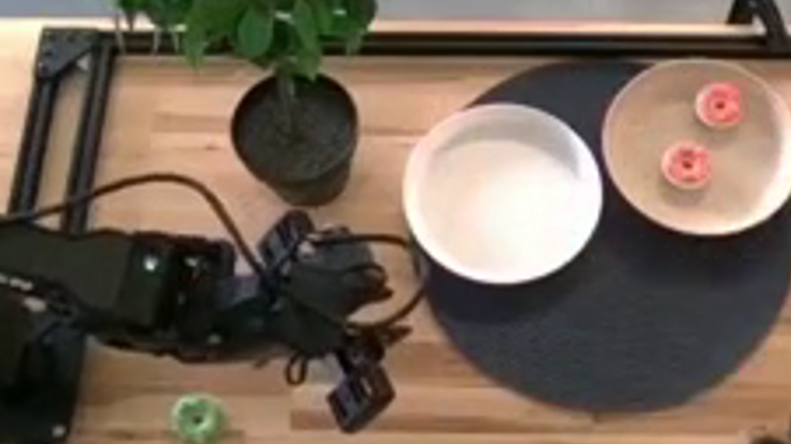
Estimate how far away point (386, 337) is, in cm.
89.5
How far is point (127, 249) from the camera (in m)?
0.743
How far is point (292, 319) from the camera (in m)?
0.733
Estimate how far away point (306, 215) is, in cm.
89.6
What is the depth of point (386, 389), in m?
0.832
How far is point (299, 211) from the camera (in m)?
0.894
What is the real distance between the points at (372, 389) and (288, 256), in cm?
13.7
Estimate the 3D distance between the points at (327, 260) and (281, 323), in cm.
11.1
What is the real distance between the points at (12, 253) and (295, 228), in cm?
23.3
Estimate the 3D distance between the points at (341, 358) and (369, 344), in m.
0.024
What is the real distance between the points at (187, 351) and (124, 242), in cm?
8.4
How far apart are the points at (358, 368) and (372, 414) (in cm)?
3.6
